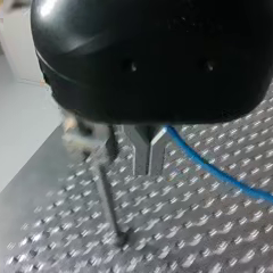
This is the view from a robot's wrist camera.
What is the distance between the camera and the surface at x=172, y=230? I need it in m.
0.291 m
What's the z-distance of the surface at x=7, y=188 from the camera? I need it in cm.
34.5 cm
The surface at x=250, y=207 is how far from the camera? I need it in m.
0.303 m
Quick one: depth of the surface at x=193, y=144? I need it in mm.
368 mm
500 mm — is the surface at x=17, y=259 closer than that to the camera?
yep
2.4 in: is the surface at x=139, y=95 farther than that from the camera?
yep
